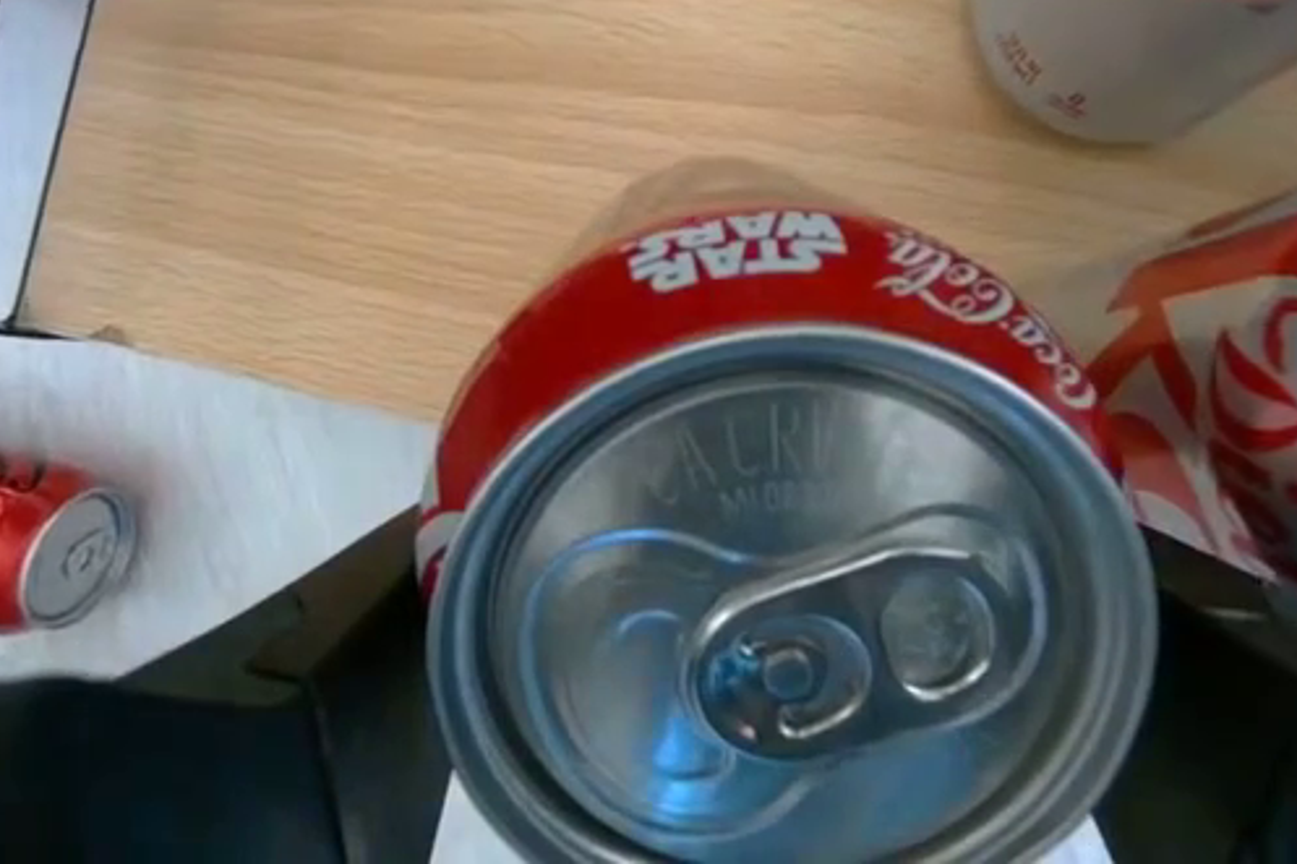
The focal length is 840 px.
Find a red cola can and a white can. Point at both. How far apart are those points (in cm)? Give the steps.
Red cola can: at (786, 562), depth ≈ 7.2 cm
White can: at (1139, 19), depth ≈ 14.2 cm
Gap across the image ≈ 10.5 cm
Depth gap = 14.2 − 7.2 = 7.0 cm
Total distance = √(gap across the image² + depth gap²) = √(10.5² + 7.0²) = 12.6 cm
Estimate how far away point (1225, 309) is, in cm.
9.6
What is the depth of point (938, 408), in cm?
7.0
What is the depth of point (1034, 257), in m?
0.195
